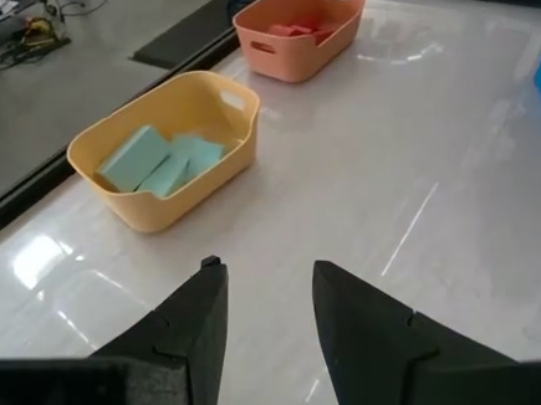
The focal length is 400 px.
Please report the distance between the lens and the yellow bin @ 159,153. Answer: 35.4 cm
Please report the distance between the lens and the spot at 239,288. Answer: 28.5 cm
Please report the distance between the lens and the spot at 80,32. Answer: 260.4 cm
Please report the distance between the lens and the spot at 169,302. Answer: 7.7 cm
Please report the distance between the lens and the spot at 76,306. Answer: 28.4 cm
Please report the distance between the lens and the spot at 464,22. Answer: 50.7 cm
